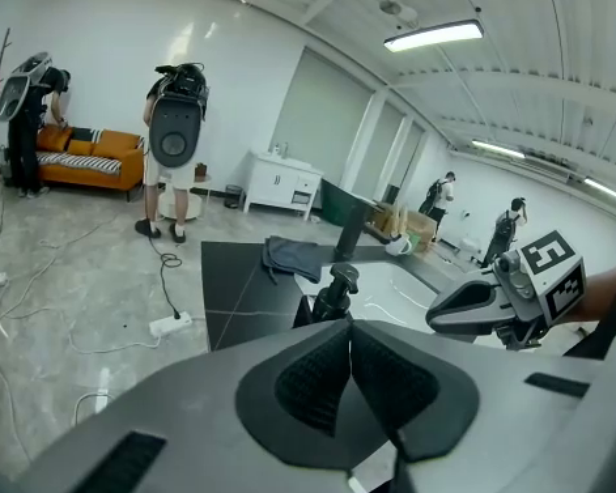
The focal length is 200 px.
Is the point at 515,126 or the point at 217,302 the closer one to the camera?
the point at 217,302

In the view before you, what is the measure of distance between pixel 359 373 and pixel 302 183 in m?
2.836

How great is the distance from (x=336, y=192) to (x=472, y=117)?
10.242ft

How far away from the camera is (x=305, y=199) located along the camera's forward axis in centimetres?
291.0

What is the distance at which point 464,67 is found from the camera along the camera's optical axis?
1433mm

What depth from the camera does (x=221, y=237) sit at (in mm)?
1915

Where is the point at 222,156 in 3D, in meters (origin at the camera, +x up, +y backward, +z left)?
(1.211, -2.524, 1.211)

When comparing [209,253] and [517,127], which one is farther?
[517,127]

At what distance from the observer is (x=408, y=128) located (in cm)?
338.8

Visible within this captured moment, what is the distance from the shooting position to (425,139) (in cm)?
367.3

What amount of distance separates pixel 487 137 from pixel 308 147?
384.6cm

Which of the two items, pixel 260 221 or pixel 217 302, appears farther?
pixel 260 221

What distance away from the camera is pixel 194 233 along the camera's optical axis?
1820 mm

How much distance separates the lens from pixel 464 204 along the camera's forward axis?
12.642 feet

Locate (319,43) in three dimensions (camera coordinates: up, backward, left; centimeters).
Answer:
(303.6, -210.2, -3.6)

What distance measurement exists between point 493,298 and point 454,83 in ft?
11.227

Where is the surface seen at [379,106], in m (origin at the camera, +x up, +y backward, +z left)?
(2.590, -2.936, -1.254)

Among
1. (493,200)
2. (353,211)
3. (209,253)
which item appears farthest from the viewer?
(493,200)

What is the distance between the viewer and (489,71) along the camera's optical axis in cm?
122.6

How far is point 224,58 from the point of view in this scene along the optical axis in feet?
6.030

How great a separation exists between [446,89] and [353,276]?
382.7 centimetres

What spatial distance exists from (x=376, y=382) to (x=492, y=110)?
4.139 meters

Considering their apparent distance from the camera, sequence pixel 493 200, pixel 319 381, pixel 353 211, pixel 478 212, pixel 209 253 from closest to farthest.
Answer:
pixel 319 381 → pixel 209 253 → pixel 353 211 → pixel 493 200 → pixel 478 212
